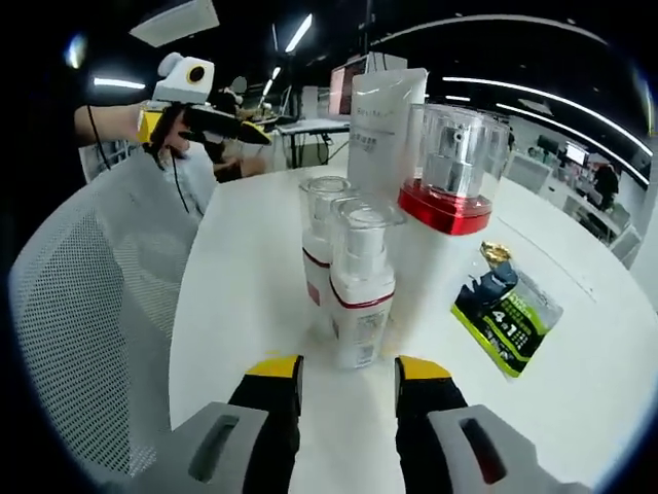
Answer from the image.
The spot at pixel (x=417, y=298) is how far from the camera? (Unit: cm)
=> 10.2 cm
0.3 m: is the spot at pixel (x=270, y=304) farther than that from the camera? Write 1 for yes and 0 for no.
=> 0
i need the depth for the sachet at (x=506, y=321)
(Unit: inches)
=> 6.8 in
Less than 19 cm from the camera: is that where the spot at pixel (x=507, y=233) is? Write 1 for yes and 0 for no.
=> 0
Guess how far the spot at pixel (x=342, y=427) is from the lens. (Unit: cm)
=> 11.2 cm
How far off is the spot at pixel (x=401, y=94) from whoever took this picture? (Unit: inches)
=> 3.3 in
